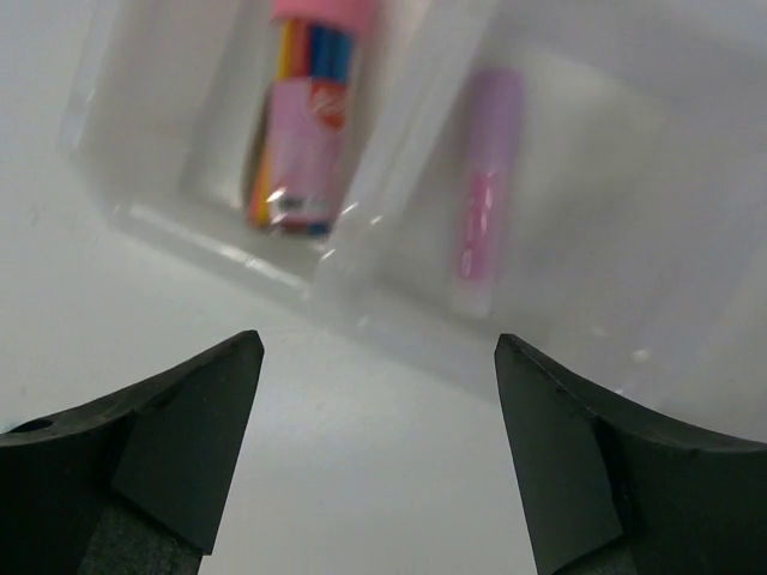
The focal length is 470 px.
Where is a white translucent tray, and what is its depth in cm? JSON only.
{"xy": [635, 278], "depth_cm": 24.6}
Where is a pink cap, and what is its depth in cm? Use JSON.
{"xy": [355, 20], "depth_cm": 21.0}
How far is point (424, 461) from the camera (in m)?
0.278
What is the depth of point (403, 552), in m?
0.292
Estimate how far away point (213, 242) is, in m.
0.250
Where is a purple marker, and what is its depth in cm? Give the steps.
Location: (496, 90)
Edges: (477, 318), (500, 69)
Size in the image = sqrt((500 - 477)^2 + (318 - 69)^2) = 250 px
Real size: about 12.5 cm
Distance = focal length * real size / size in the image = 470 * 12.5 / 250 = 23.5 cm
